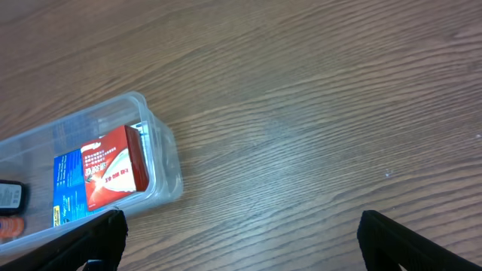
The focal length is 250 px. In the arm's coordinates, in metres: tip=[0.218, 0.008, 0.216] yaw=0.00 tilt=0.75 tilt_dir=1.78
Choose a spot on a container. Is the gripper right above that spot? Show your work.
Container: pixel (28, 150)
Going straight down, the gripper lands at: (273, 214)
Offset right in the image: about -0.335 m
Offset up in the image: about 0.082 m
Image right, in the arm's axes = (cos(yaw), sin(yaw)) = (cos(0.00), sin(0.00)) = (1.000, 0.000)
Image up, in the arm's axes = (-sin(yaw), cos(yaw)) = (0.000, 1.000)
Move = offset right * image right + offset up * image up = -0.335 * (1.000, 0.000) + 0.082 * (0.000, 1.000) = (-0.335, 0.082) m
Goal = tip + move = (0.218, 0.008) + (-0.335, 0.082) = (-0.117, 0.090) m
Length of the move = sqrt((-0.335)^2 + 0.082^2) = 0.345 m
Lined up (within 0.02 m)? 0.345 >= 0.02, so no
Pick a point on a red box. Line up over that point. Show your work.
Red box: pixel (116, 178)
Going straight down, the gripper lands at: (273, 214)
Offset right in the image: about -0.178 m
Offset up in the image: about 0.040 m
Image right, in the arm's axes = (cos(yaw), sin(yaw)) = (cos(0.00), sin(0.00)) = (1.000, 0.000)
Image up, in the arm's axes = (-sin(yaw), cos(yaw)) = (0.000, 1.000)
Move = offset right * image right + offset up * image up = -0.178 * (1.000, 0.000) + 0.040 * (0.000, 1.000) = (-0.178, 0.040) m
Goal = tip + move = (0.218, 0.008) + (-0.178, 0.040) = (0.040, 0.048) m
Length of the move = sqrt((-0.178)^2 + 0.040^2) = 0.182 m
Lined up to begin with (within 0.02 m)? 0.182 >= 0.02, so no
